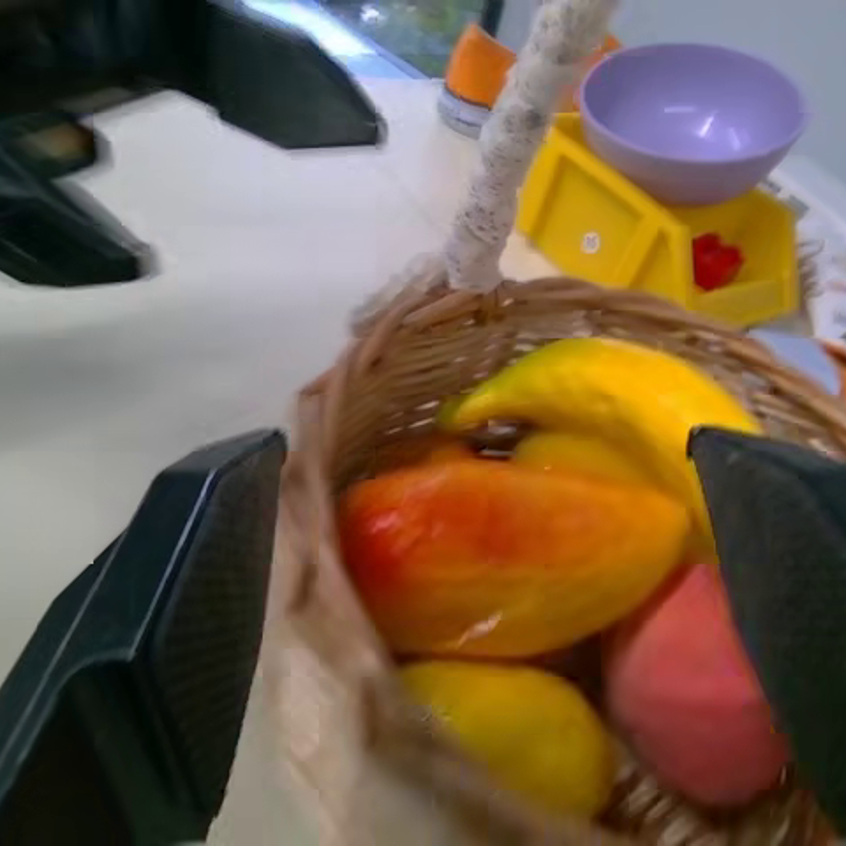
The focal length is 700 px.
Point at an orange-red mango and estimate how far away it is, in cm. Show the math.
Pixel: (499, 549)
Opposite edges: (509, 660), (519, 461)
Apparent size = √((519 - 509)² + (660 - 461)²) = 199 px
Physical size ≈ 5.5 cm
Depth = focal length · physical size / apparent size = 700 · 5.5 / 199 = 19.3 cm
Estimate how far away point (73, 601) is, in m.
0.063
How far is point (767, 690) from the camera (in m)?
0.081
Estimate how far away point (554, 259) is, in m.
0.479
